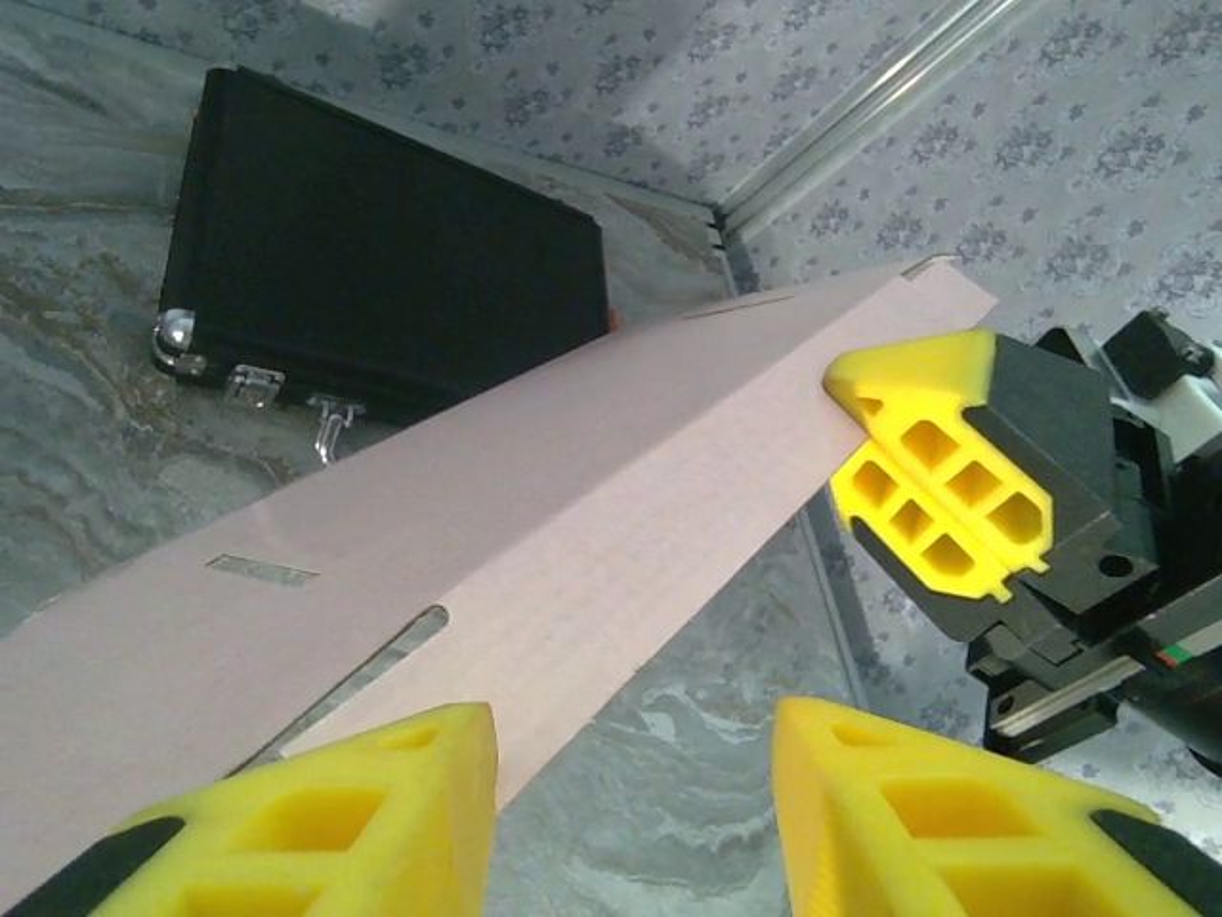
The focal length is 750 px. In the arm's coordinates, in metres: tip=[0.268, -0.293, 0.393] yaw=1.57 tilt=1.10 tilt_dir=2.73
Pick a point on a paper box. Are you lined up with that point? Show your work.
Paper box: at (631, 480)
Spot straight below the gripper: (543, 759)
Offset right in the picture ~ 0.018 m
Offset up in the picture ~ 0.052 m
Picture right, in the arm's axes = (cos(yaw), sin(yaw)) = (cos(1.57), sin(1.57)) = (0.001, 1.000)
Picture up, in the arm's axes = (-sin(yaw), cos(yaw)) = (-1.000, 0.001)
Move = offset right * picture right + offset up * picture up = 0.018 * (0.001, 1.000) + 0.052 * (-1.000, 0.001) = (-0.052, 0.018) m
Target = tip + move = (0.268, -0.293) + (-0.052, 0.018) = (0.216, -0.275) m
Length of the move = sqrt((-0.052)**2 + 0.018**2) = 0.055 m
Lined up (within 0.02 m)? 0.055 >= 0.02, so no
